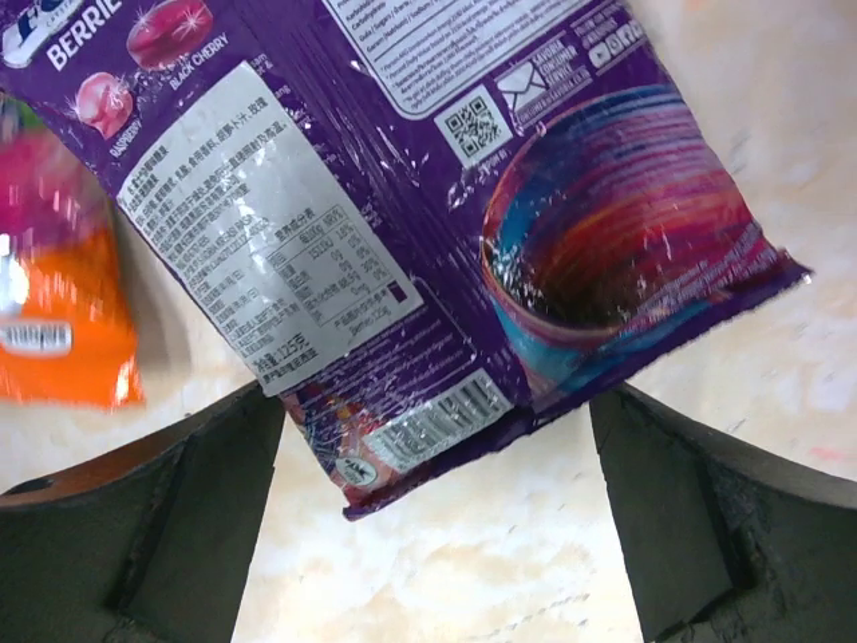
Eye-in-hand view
### Say right or left: where is the bag at x=67, y=331 relative to the gripper jaws in the photo?
left

### Tell me the move, in the camera's own directions (left/right, up/down, forward/back), that brings the purple packet at x=447, y=215 to where the bag at x=67, y=331 is. Report lengths in millimeters. Count right and down and forward as positive.
(-106, +22, +50)

